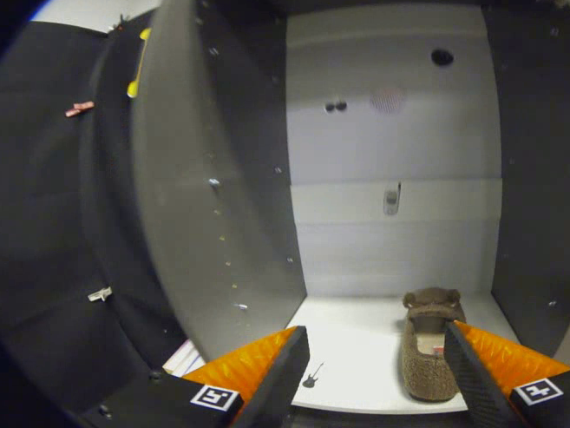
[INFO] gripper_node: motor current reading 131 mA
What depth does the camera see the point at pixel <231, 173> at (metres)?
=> About 0.31 m
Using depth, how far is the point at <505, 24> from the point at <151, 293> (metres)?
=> About 1.09 m
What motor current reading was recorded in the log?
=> 131 mA
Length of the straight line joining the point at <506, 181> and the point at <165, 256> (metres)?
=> About 0.44 m
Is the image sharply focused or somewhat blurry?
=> Somewhat blurry
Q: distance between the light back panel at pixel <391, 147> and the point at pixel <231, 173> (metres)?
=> About 0.24 m
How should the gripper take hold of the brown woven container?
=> Gently, by its sides, keeping it upright
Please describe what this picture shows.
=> A gripper with orange fingers faces an open compartment with a pale back panel, dark sides and a white base, on which a brown woven basket shaped like an animal stands.
